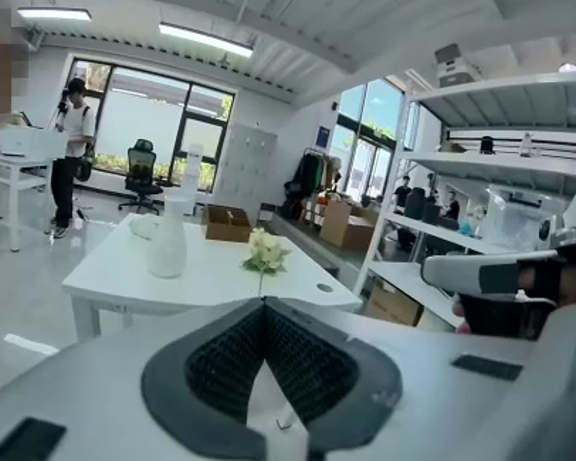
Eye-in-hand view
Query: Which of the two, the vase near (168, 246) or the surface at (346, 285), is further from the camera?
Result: My answer is the surface at (346, 285).
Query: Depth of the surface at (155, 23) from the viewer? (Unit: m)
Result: Roughly 1.776 m.
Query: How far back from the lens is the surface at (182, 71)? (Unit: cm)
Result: The surface at (182, 71) sits about 295.4 cm away.
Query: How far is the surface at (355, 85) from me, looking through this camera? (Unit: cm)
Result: Roughly 259.2 cm from the viewpoint.
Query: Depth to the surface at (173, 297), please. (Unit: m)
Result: The camera is 0.430 m from the surface at (173, 297).
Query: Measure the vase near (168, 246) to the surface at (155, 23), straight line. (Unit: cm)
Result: It's about 353.5 cm.
